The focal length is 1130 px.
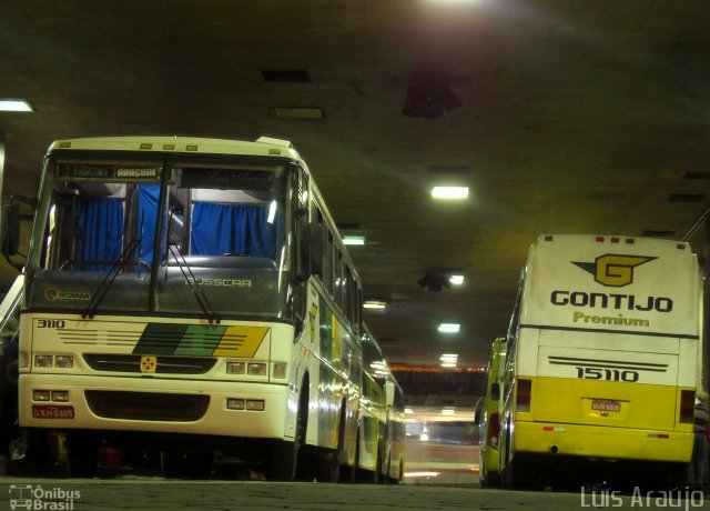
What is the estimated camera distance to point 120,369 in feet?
35.9

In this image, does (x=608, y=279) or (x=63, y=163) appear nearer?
(x=63, y=163)

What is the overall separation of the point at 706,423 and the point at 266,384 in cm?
807

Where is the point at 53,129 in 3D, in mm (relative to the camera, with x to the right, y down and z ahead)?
(-4869, -2035, 18188)

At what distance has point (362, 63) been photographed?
14.5 m

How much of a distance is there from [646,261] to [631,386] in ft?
5.26

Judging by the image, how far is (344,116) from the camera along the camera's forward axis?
54.7 feet

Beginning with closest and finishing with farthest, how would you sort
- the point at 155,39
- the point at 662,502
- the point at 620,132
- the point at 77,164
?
the point at 662,502
the point at 77,164
the point at 155,39
the point at 620,132

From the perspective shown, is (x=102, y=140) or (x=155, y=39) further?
(x=155, y=39)

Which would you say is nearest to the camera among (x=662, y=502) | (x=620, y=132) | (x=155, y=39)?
(x=662, y=502)

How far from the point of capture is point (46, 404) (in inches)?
431

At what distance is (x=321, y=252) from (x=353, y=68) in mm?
3858

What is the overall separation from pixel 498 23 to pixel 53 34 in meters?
5.51

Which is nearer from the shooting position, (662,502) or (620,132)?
(662,502)

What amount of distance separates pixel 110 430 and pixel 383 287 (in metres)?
20.6

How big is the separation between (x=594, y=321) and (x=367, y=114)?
461cm

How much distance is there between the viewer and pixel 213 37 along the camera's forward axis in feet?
45.3

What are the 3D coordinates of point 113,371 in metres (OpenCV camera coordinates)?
(-2.35, 1.13, 10.95)

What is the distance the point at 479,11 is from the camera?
41.8 feet

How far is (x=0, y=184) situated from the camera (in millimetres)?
18641

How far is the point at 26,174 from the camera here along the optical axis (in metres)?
21.5

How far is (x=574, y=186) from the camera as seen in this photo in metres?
20.0

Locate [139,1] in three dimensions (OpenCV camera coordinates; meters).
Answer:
(-2.47, -2.90, 12.86)
